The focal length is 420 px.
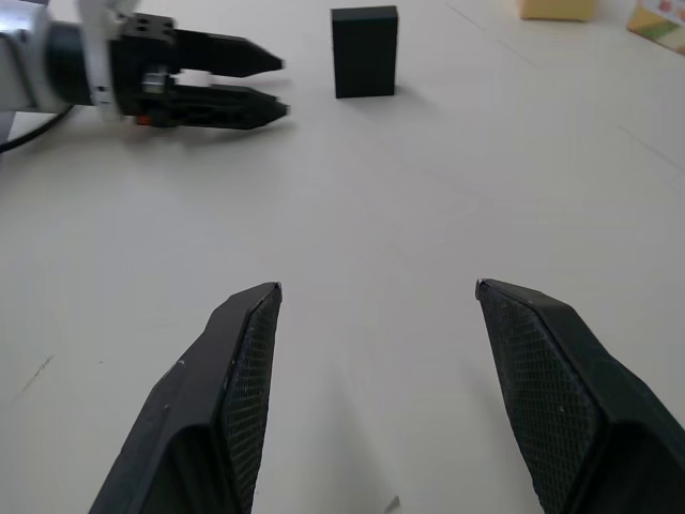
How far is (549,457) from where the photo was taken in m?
0.07

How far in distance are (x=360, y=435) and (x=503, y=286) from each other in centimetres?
8.2

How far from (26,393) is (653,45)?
49.7 centimetres

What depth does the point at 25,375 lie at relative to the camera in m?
0.18

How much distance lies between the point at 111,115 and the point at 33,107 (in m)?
0.05

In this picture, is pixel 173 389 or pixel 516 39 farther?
pixel 516 39

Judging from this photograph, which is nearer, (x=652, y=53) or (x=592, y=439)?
(x=592, y=439)

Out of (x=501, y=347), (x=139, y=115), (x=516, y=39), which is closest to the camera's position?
(x=501, y=347)

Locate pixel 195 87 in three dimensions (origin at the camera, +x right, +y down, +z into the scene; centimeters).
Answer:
(-8.8, -10.5, 26.0)

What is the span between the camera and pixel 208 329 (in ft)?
0.24

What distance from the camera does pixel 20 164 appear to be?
0.27m

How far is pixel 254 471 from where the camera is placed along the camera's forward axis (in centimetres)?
7.3

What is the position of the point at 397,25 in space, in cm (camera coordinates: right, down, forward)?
(4.0, -15.2, 27.5)

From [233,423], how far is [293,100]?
288mm

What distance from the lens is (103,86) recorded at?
0.818ft

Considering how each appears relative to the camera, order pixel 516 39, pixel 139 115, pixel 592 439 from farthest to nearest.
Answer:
pixel 516 39
pixel 139 115
pixel 592 439

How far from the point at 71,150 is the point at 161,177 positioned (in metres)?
0.07

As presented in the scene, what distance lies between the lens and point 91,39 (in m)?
0.23

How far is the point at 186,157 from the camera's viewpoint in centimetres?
27.4

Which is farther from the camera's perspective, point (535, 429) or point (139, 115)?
point (139, 115)

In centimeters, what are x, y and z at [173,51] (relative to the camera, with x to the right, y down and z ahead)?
(-10.0, -12.5, 25.6)

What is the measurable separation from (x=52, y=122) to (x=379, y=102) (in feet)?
0.77

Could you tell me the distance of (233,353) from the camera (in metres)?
0.07
